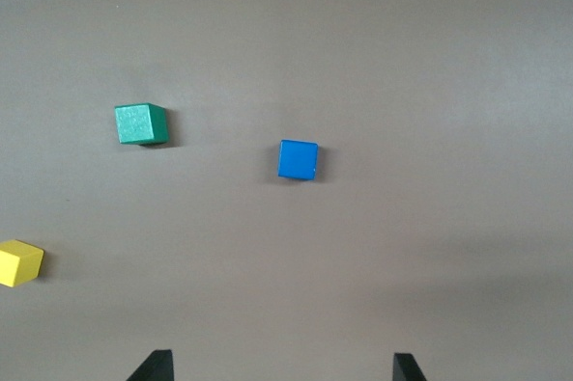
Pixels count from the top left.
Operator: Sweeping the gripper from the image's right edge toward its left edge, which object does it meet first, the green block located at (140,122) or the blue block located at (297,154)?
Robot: The blue block.
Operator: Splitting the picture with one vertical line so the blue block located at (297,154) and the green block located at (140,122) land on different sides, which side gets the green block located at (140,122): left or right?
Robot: Left.
